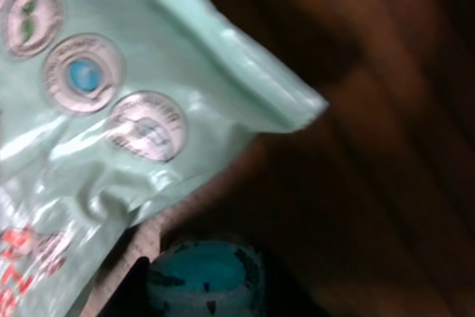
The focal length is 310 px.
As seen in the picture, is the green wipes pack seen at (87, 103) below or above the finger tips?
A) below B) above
B
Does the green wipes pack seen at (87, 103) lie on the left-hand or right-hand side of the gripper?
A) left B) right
A
